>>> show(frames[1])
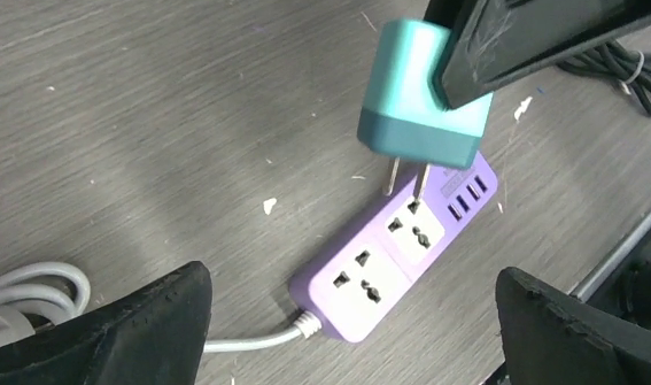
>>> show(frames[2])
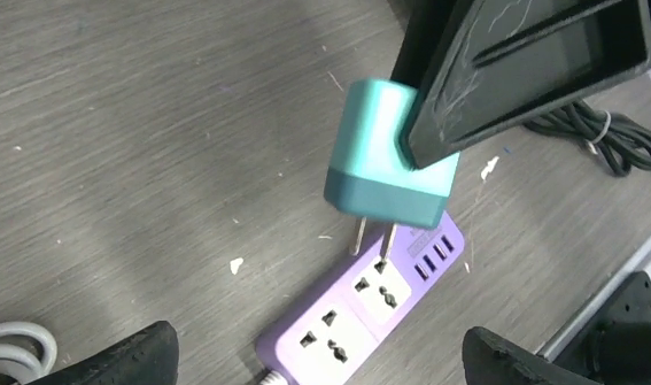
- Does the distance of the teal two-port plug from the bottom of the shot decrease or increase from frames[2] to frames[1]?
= increase
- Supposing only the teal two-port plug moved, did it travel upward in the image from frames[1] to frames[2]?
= no
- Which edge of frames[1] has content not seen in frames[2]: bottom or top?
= bottom
